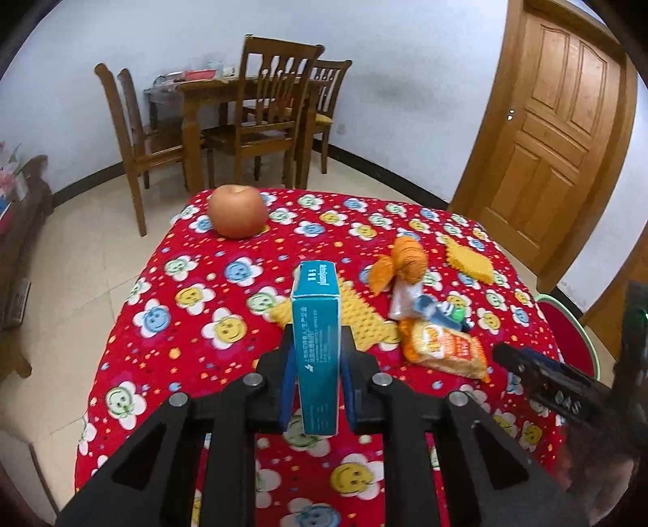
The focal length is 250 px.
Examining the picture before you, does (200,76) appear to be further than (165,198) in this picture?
No

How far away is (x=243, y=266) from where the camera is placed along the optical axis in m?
0.259

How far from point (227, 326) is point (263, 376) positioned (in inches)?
5.68

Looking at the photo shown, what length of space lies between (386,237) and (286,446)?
0.929 ft

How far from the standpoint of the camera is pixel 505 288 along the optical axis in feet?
0.976

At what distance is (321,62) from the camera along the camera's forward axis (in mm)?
1368

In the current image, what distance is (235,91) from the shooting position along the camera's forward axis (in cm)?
81.6

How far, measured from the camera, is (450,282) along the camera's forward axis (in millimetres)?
288

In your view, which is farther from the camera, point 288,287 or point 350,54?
point 350,54

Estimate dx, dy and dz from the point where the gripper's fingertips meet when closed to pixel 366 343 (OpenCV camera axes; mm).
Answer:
(39, 29, 73)

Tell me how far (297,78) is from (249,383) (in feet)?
4.238

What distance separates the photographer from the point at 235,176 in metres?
1.087

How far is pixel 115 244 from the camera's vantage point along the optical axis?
101.2cm

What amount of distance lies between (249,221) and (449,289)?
25.6cm

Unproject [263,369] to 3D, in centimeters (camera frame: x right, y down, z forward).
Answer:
(-2.1, 3.6, 8.2)

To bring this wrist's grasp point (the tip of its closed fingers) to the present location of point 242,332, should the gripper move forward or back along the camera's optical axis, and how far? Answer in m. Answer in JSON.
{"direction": "forward", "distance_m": 0.072}

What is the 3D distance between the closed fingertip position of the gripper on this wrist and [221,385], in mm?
100

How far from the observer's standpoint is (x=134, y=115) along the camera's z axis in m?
1.030

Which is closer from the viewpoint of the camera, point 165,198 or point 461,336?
point 461,336

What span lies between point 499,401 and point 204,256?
1.150 feet

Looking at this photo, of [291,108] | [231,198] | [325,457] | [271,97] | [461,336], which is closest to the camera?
[325,457]

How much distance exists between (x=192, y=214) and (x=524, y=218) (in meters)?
1.937

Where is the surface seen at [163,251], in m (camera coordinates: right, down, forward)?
(-0.191, -0.021, 0.257)

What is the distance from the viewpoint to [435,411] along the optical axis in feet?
0.207

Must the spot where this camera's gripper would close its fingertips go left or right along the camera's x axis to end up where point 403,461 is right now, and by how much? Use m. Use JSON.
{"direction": "right", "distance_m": 0.019}

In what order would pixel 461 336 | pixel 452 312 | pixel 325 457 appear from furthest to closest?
pixel 452 312
pixel 461 336
pixel 325 457

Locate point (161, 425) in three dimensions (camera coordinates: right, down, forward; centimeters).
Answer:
(-4.4, 4.3, 4.8)
